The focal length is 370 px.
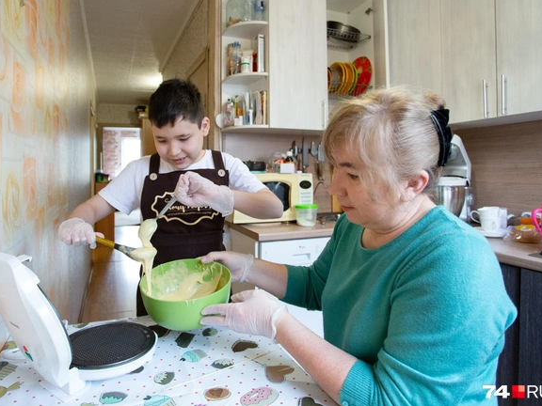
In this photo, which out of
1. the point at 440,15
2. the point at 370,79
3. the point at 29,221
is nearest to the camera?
the point at 29,221

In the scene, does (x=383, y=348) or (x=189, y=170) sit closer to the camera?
(x=383, y=348)

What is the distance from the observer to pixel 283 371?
77cm

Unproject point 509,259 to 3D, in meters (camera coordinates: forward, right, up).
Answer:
(1.57, 0.98, -0.23)

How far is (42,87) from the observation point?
4.09 feet

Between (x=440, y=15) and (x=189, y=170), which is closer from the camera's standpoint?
(x=189, y=170)

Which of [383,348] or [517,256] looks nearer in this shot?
[383,348]

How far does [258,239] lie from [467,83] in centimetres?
142

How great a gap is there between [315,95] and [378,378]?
2.09m

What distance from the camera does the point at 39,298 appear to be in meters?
0.65

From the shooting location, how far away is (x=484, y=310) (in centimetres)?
64

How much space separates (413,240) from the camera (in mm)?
773

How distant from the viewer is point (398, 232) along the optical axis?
0.85 meters

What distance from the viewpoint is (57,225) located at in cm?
156

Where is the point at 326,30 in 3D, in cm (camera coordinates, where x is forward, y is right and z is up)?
(263, 39, 121)

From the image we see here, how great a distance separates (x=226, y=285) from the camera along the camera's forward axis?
954 millimetres

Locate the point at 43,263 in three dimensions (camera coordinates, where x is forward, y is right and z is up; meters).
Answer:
(1.23, -0.77, -0.20)

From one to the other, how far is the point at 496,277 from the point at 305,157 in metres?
2.13

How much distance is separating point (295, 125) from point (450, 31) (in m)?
1.02

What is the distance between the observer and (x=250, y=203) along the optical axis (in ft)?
4.68

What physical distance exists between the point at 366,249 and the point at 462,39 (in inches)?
69.7

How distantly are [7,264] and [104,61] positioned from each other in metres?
4.97

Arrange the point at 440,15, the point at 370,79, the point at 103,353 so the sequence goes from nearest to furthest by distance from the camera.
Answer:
the point at 103,353
the point at 440,15
the point at 370,79
